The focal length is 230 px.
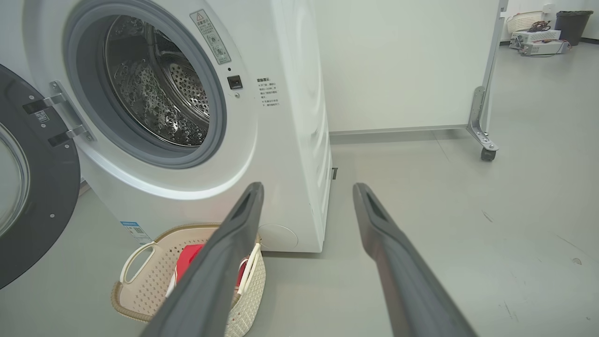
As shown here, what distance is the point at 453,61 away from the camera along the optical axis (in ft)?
2.735

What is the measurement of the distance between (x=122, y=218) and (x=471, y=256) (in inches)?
38.12

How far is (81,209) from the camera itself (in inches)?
41.03

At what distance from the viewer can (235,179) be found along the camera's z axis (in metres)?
0.508

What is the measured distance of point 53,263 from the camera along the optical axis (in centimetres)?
78.4

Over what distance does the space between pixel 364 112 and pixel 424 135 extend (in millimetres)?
349

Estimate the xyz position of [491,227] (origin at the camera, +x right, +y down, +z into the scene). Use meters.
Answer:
(0.552, 0.123, 0.628)

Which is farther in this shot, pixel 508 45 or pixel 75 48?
pixel 508 45

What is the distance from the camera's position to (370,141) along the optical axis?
1155 mm

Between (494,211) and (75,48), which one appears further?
(494,211)

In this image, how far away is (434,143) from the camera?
1022 millimetres

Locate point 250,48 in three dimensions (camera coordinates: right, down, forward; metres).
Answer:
(-0.070, -0.203, 0.344)

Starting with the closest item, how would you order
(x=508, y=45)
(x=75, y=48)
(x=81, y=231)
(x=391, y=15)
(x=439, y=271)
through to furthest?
(x=75, y=48) < (x=439, y=271) < (x=391, y=15) < (x=81, y=231) < (x=508, y=45)

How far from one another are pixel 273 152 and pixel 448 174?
726mm

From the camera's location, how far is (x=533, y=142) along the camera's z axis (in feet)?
2.962

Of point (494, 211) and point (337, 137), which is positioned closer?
point (494, 211)

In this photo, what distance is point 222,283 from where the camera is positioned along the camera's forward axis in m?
0.067

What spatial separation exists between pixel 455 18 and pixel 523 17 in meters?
2.682

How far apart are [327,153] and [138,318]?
2.285ft

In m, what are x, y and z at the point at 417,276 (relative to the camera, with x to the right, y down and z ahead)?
(0.035, 0.027, 0.066)

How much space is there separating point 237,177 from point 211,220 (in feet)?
0.558

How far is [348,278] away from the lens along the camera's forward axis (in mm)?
582

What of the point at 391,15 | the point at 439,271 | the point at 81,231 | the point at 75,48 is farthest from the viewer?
the point at 81,231
